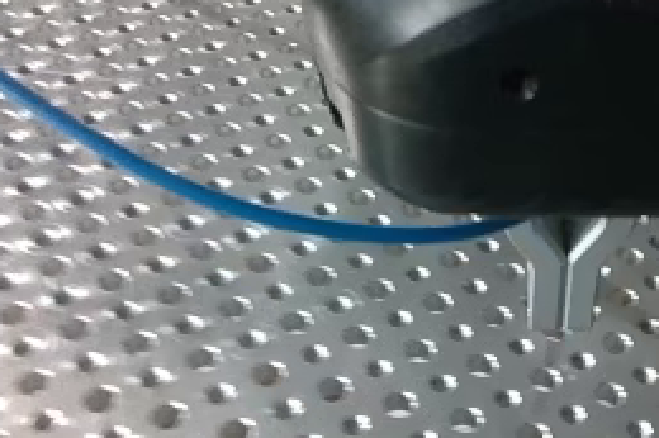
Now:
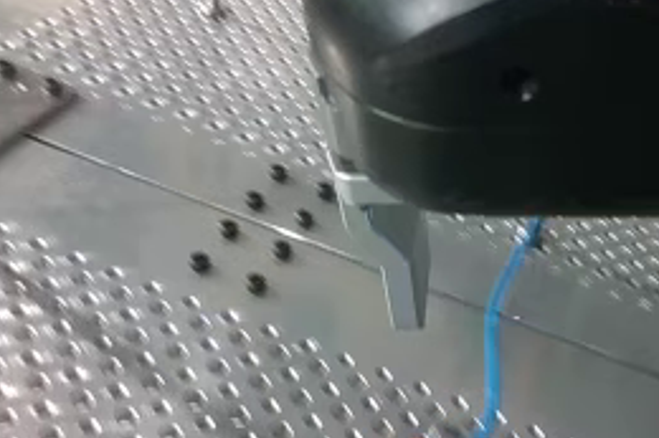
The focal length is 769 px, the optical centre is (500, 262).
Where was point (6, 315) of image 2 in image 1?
[134, 7]
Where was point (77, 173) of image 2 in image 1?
out of view
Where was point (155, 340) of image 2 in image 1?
[281, 17]
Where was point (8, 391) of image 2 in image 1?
[152, 60]
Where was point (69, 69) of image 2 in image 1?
out of view
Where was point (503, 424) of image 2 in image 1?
hidden
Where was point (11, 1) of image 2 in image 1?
out of view
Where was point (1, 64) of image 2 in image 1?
out of view
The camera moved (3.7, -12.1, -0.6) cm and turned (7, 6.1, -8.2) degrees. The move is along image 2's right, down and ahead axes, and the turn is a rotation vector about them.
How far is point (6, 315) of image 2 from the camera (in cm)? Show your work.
In image 1: (134, 7)
Lens distortion: small
With the camera's turn undone = (134, 7) rotated by (-7, -6.1, 8.2) degrees = (79, 41)
Shift in y = 41 - 315 = -274 px
Pixels from centre = 41 - 262 = -221 px
Depth = (focal length * move down - pixels from centre * move ahead) / shift = (769 * (-12.1) - (-221) * (-0.6)) / (-274) = (-9304.9 - 132.6) / (-274) = -9437.5 / (-274) = 34.4 cm
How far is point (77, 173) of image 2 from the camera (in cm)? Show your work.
In image 1: out of view, so can't triangulate
Estimated depth ~ 42.4 cm
